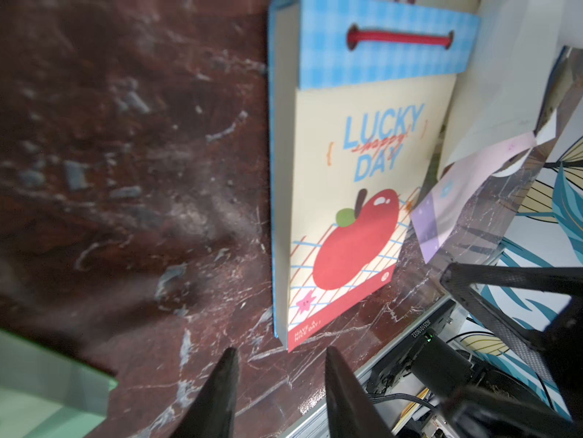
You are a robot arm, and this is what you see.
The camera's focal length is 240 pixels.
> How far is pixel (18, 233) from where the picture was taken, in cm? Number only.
5.8
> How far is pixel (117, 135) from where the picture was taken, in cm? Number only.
6.2
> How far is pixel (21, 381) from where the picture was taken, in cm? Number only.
6.1
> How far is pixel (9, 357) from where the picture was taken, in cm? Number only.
6.1
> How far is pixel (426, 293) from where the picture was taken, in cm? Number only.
32.1
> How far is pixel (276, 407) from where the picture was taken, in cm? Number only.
19.8
